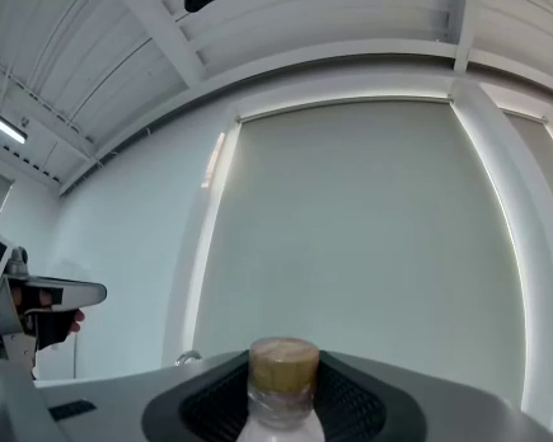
**How far does the spot at <112, 324> lie from the point of view of this shot? Answer in a sentence.**
The distance between the lens and the spot at <112, 324> is 33.8 in.

**I need to know: is the spot at <218, 193> nearer the camera than the spot at <375, 315> is?**
No

**what is distance of the spot at <150, 210> to the camera
Answer in a sentence.**
By my estimate, the spot at <150, 210> is 44.3 in from the camera.

**Estimate the distance that separates the spot at <112, 324> and the spot at <247, 169>. Answer in a sentence.**
The spot at <112, 324> and the spot at <247, 169> sit about 50.3 in from each other.

**So which is further, the spot at <247, 169> or the spot at <109, 187>? Answer in a sentence.**
Between the spot at <247, 169> and the spot at <109, 187>, the one lying at greater depth is the spot at <109, 187>.

